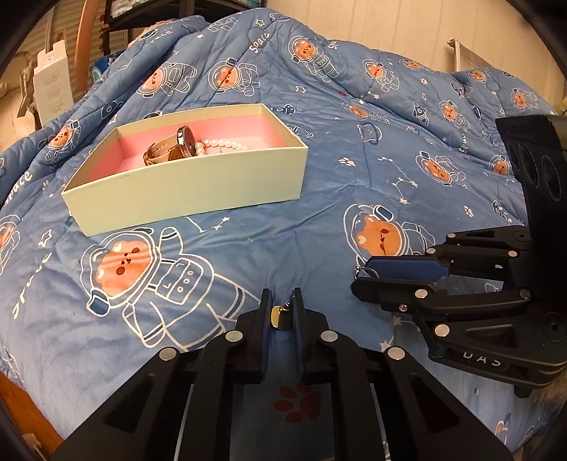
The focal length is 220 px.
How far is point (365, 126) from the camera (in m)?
0.320
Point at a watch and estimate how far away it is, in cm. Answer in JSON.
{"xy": [177, 147], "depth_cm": 19.2}
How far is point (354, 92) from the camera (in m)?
0.427
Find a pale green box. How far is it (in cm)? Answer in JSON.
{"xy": [184, 191], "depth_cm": 14.4}
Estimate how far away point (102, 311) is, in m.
0.095
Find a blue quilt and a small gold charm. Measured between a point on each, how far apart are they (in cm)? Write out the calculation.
Blue quilt: pixel (248, 248), depth ≈ 14.3 cm
Small gold charm: pixel (279, 316), depth ≈ 11.0 cm
Difference in the image plane ≈ 4.1 cm
Depth difference = 14.3 - 11.0 = 3.3 cm
Total distance = √(difference in the image plane² + depth difference²) = √(4.1² + 3.3²) = 5.3 cm
